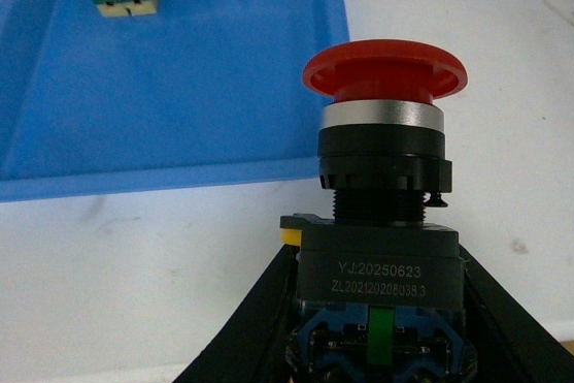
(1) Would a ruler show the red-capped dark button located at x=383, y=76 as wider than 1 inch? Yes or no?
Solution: no
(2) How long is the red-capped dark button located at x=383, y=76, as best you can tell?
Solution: Around 3.4 centimetres long.
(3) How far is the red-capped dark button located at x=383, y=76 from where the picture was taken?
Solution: 8.3 centimetres.
